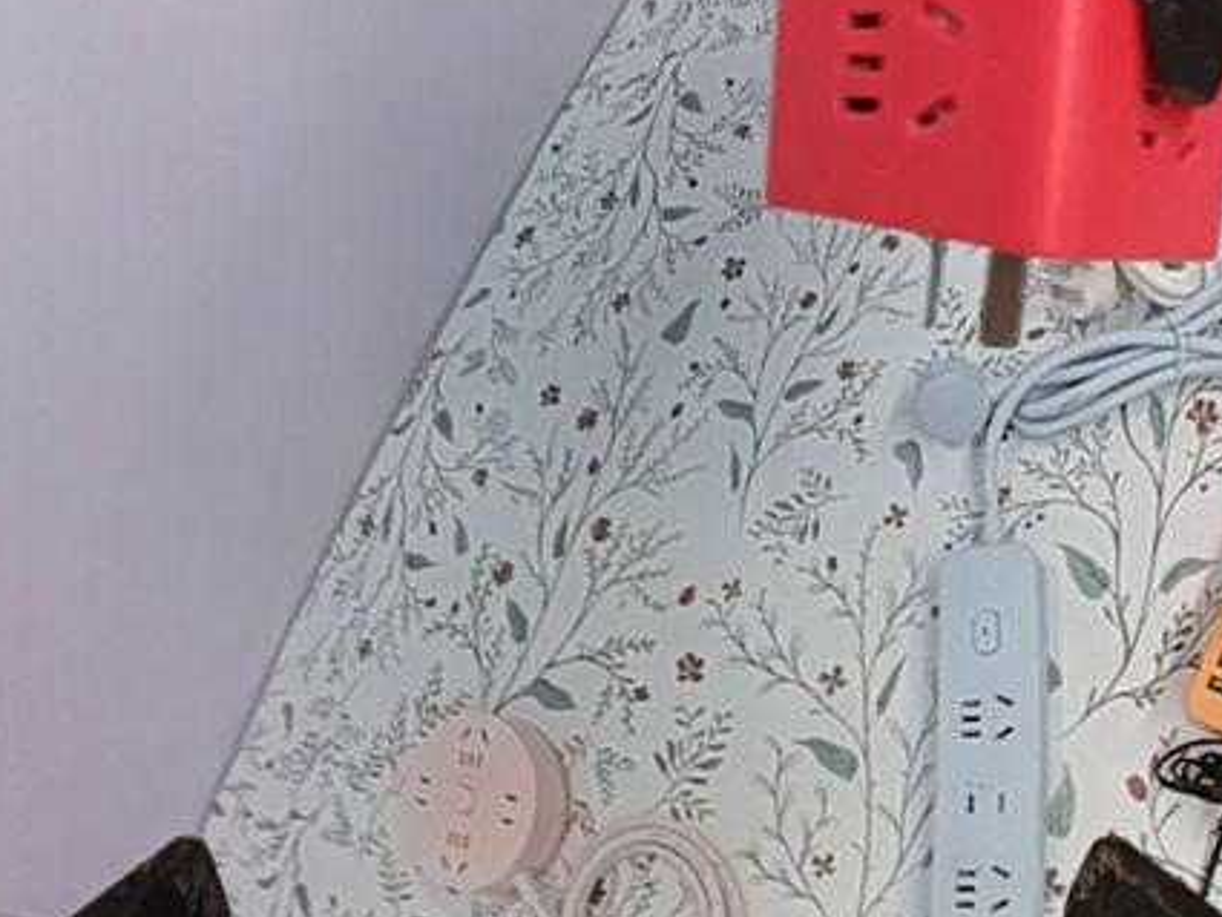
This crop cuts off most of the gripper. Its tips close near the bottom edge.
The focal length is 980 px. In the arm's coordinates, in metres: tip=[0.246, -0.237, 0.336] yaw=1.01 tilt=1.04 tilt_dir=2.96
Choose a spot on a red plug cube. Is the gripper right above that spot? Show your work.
Red plug cube: at (961, 84)
Spot straight below the gripper: (1087, 872)
Offset right in the image ≈ 0.047 m, ignoring height (the point only appears left of the landing spot because of the viewpoint)
Offset up in the image ≈ 0.102 m
Image right, in the arm's axes = (cos(yaw), sin(yaw)) = (cos(1.01), sin(1.01)) = (0.532, 0.847)
Image up, in the arm's axes = (-sin(yaw), cos(yaw)) = (-0.847, 0.532)
Move = offset right * image right + offset up * image up = 0.047 * (0.532, 0.847) + 0.102 * (-0.847, 0.532) = (-0.061, 0.094) m
New position = tip + move = (0.246, -0.237) + (-0.061, 0.094) = (0.185, -0.143) m
Distance to move = sqrt((-0.061)^2 + 0.094^2) = 0.112 m
Lined up (within 0.02 m)? 0.112 >= 0.02, so no
